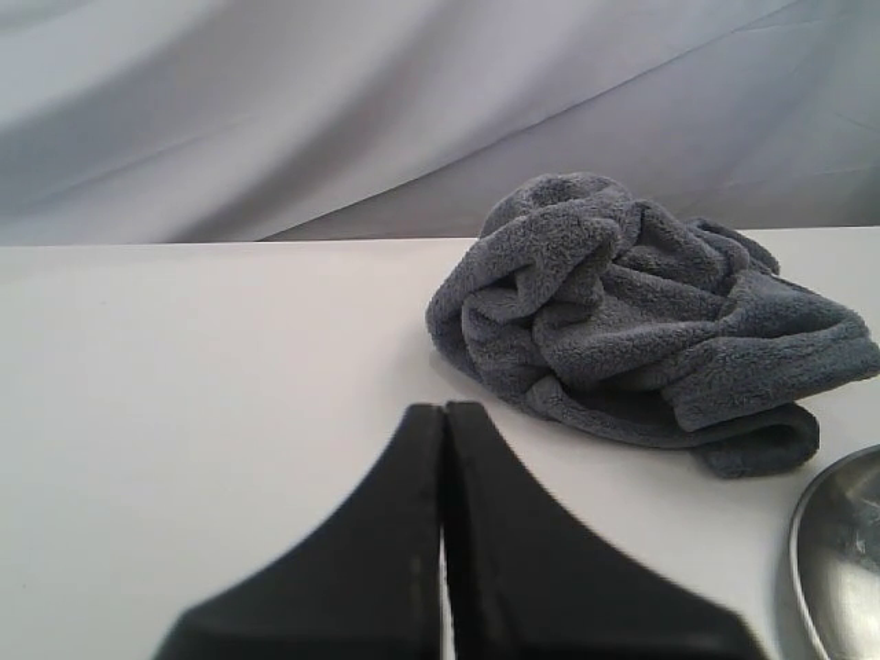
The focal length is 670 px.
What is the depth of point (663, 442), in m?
0.401
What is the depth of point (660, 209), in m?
0.502
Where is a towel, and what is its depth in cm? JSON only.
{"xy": [646, 308], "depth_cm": 43.7}
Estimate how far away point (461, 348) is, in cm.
47.9
